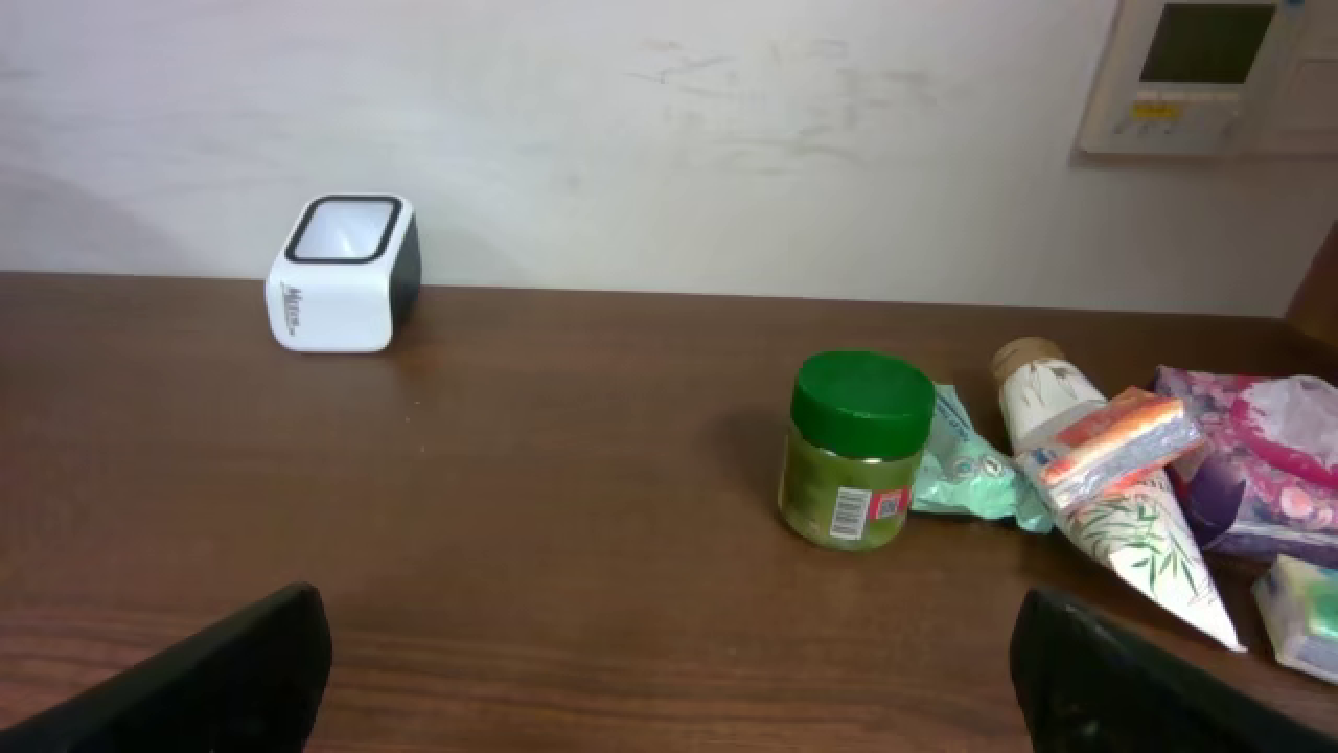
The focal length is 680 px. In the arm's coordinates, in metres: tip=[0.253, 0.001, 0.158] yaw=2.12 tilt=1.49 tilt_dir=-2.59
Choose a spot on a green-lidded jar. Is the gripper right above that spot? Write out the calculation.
Green-lidded jar: at (862, 404)
Going straight down, the gripper lands: below the picture
Error right in the picture ≈ 0.092 m
Error up in the picture ≈ 0.200 m
Picture right, in the arm's axes = (cos(yaw), sin(yaw)) = (cos(2.12), sin(2.12)) = (-0.522, 0.853)
Picture up, in the arm's axes = (-sin(yaw), cos(yaw)) = (-0.853, -0.522)
Move = error right * picture right + error up * picture up = 0.092 * (-0.522, 0.853) + 0.200 * (-0.853, -0.522) = (-0.219, -0.026) m
Goal = tip + move = (0.253, 0.001) + (-0.219, -0.026) = (0.034, -0.025) m
Distance to move = sqrt((-0.219)^2 + (-0.026)^2) = 0.221 m
Lined up (within 0.02 m)? 0.221 >= 0.02, so no
